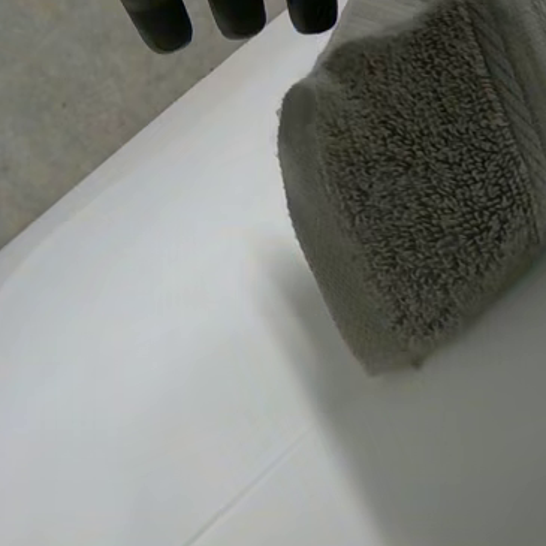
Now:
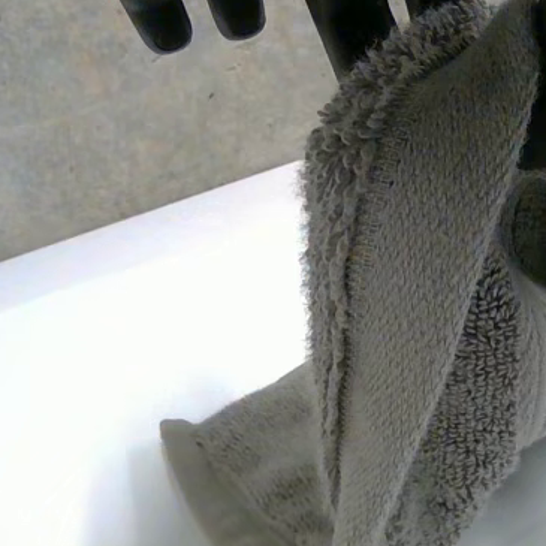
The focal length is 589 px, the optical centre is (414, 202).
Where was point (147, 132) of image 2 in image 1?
[115, 42]
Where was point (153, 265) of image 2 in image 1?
[163, 159]
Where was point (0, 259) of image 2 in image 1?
[44, 210]
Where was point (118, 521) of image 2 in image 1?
[171, 359]
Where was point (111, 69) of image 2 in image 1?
out of view
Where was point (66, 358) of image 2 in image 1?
[107, 258]
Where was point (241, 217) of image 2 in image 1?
[232, 88]
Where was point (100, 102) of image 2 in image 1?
[57, 28]
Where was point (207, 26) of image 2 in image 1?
out of view
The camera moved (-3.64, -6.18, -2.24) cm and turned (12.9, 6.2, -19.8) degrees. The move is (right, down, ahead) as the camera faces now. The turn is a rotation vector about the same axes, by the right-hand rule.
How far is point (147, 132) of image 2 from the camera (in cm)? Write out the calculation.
Same point in image 1: (115, 42)
Lens distortion: small
With the camera's turn undone = (115, 42) rotated by (-12.9, -6.2, 19.8) degrees = (102, 69)
Disparity in y = 69 − 132 = -63 px
Pixels from centre = 69 − 202 = -133 px
Depth = (focal length × move down − pixels from centre × move ahead) / disparity = (589 × (-6.18) − (-133) × (-2.24)) / (-63) = (-3640.02 − 297.92) / (-63) = -3937.94 / (-63) = 62.5 cm
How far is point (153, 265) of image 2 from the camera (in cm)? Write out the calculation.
Same point in image 1: (163, 159)
Lens distortion: small
With the camera's turn undone = (163, 159) rotated by (-12.9, -6.2, 19.8) degrees = (95, 193)
Disparity in y = 193 − 265 = -72 px
Pixels from centre = 193 − 202 = -9 px
Depth = (focal length × move down − pixels from centre × move ahead) / disparity = (589 × (-6.18) − (-9) × (-2.24)) / (-72) = (-3640.02 − 20.16) / (-72) = -3660.18 / (-72) = 50.8 cm
